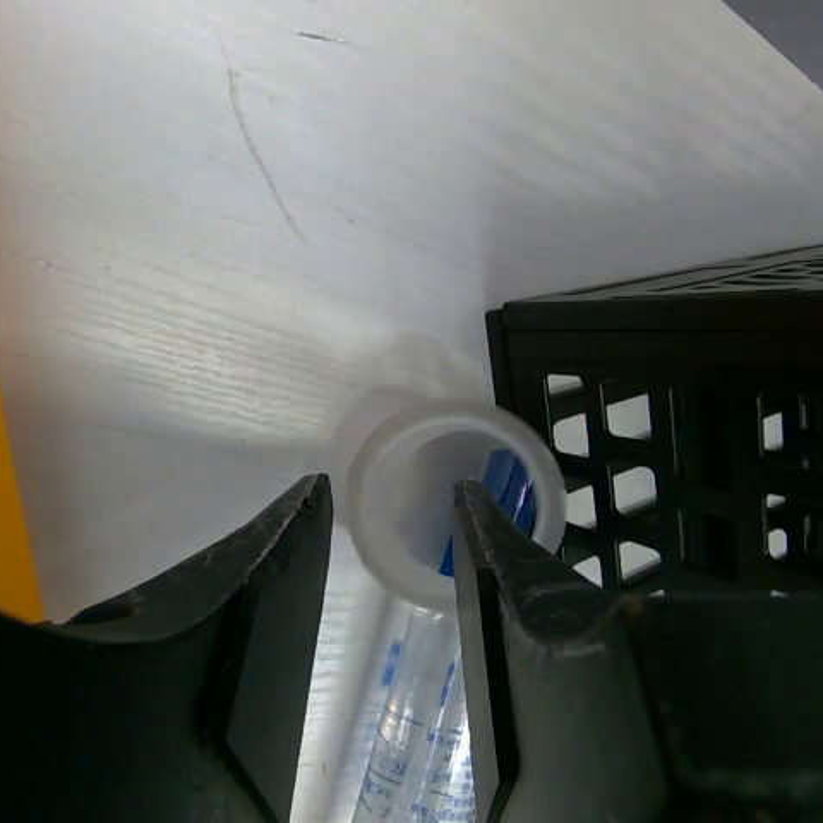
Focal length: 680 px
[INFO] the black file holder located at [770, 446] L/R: Right.
